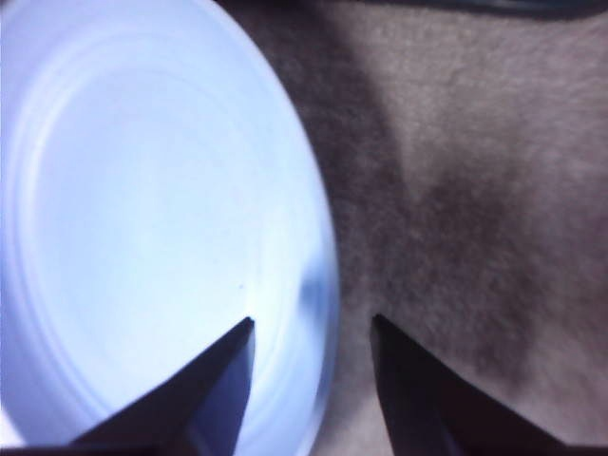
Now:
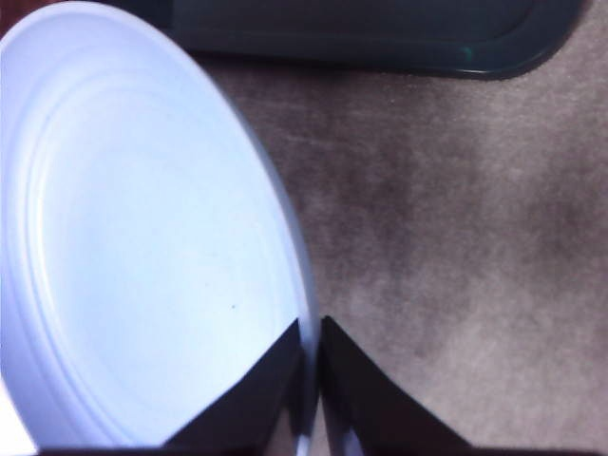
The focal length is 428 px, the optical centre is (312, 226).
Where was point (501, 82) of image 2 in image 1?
[567, 23]
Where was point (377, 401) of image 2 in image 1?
on the gripper
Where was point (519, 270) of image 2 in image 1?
[572, 312]
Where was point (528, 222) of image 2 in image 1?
[593, 244]
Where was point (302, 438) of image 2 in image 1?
on the gripper
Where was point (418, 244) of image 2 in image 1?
[425, 262]
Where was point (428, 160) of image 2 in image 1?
[446, 141]
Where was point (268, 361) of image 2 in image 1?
on the gripper
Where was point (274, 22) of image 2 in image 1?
out of view
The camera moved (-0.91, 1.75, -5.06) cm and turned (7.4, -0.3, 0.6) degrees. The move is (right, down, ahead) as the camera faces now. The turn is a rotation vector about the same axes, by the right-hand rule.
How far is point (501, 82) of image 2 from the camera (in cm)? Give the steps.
Match in image 1: (567, 23)
Lens distortion: small
With the camera's turn undone = (567, 23) rotated by (-7.4, 0.3, -0.6) degrees = (555, 84)
Shift in x = 555 - 501 = 54 px
Pixels from centre = 555 - 312 = 243 px
Depth = (focal length · move right - pixels from centre · move ahead) / shift = (428 · (-0.91) - 243 · (-5.06)) / 54 = (-389.48 - (-1229.58)) / 54 = 840.1 / 54 = 15.6 cm
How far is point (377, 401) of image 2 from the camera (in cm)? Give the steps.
Match in image 1: it moves with the camera, so can't triangulate
Depth by eye ≈ 7.8 cm
